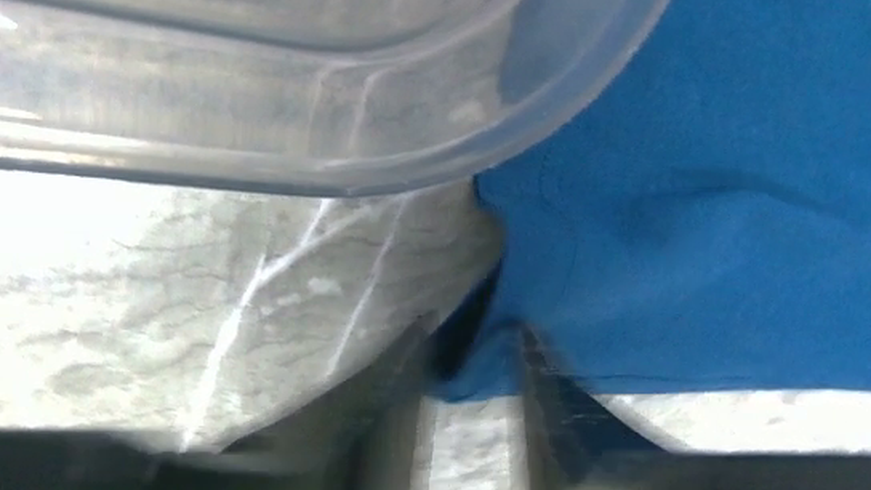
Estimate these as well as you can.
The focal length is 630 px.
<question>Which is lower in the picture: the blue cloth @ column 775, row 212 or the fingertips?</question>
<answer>In the picture, the fingertips appear lower than the blue cloth @ column 775, row 212.</answer>
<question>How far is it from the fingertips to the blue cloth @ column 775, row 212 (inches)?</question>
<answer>About 4.6 inches from the blue cloth.</answer>
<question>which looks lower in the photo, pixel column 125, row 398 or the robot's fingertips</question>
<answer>Pixel column 125, row 398 is lower in the photo.</answer>
